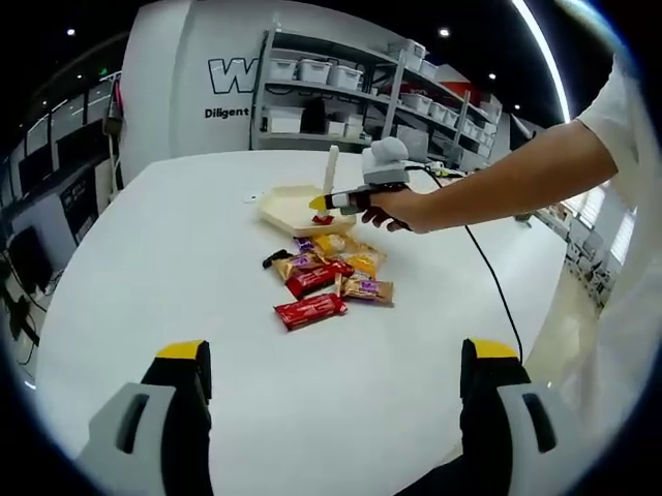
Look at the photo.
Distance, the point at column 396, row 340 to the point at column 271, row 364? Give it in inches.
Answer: 6.0
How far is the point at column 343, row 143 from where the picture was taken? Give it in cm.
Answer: 269.0
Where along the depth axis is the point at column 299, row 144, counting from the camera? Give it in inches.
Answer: 96.2
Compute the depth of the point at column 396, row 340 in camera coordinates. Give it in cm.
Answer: 24.9
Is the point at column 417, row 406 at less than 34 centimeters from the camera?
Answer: Yes.
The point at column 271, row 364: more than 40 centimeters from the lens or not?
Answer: No.
